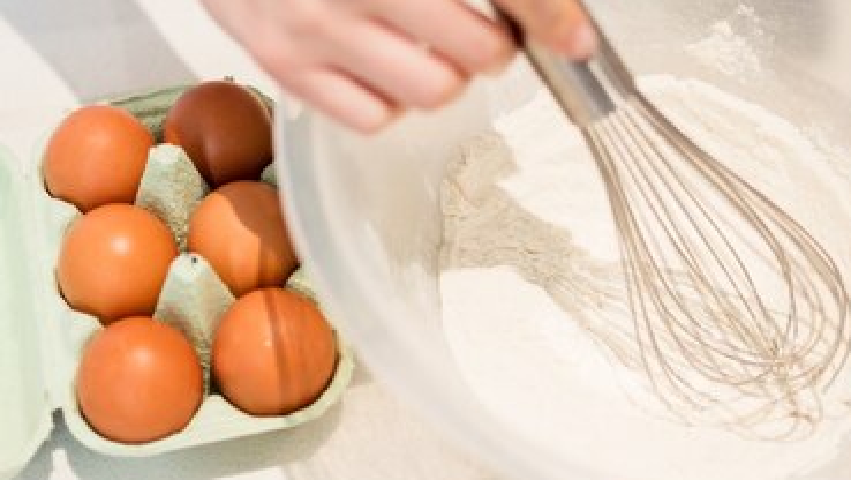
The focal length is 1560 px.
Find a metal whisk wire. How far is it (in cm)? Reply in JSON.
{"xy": [720, 280], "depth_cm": 58.5}
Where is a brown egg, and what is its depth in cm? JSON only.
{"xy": [273, 351], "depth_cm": 52.9}
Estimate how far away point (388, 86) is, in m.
0.461
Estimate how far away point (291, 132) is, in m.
0.527
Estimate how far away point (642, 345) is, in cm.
57.1
